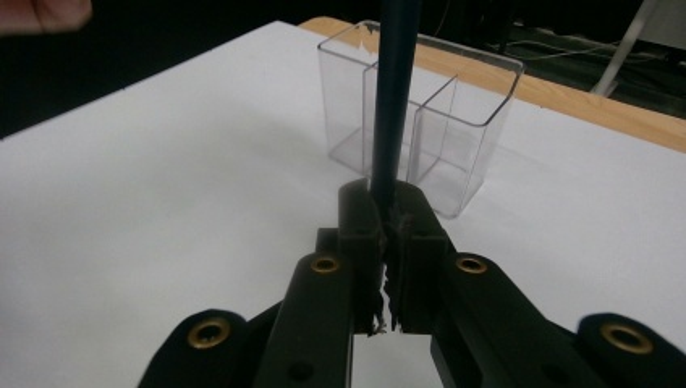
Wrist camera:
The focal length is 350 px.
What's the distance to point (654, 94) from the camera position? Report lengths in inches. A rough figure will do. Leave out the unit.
58

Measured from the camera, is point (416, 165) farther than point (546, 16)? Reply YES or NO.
NO.

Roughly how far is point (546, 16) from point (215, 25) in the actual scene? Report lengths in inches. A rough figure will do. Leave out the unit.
66

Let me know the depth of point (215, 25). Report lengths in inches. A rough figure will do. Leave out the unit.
38

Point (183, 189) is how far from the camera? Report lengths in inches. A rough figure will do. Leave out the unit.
12

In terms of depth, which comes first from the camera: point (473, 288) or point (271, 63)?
point (473, 288)

